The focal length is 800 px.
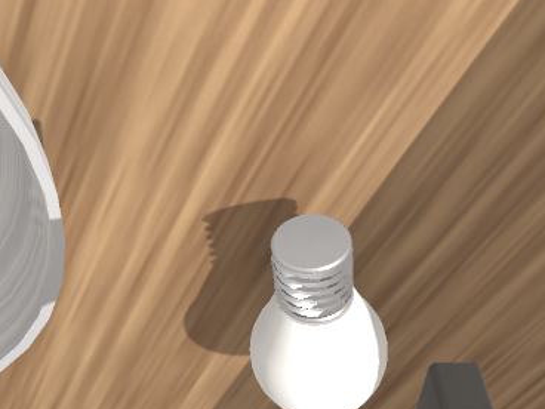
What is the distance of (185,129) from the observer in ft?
0.820

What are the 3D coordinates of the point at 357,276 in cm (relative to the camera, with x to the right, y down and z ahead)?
(3.1, 2.7, 29.9)

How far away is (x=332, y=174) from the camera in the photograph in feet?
0.867

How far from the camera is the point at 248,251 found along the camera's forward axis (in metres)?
0.288

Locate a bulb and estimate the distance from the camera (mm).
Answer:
(317,325), 258 mm

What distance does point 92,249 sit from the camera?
285 millimetres

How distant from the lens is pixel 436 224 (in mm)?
281

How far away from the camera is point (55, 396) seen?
0.348m

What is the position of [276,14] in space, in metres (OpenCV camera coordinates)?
(0.001, -0.052, 0.224)

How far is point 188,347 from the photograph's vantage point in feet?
1.069

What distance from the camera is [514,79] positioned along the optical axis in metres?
0.241
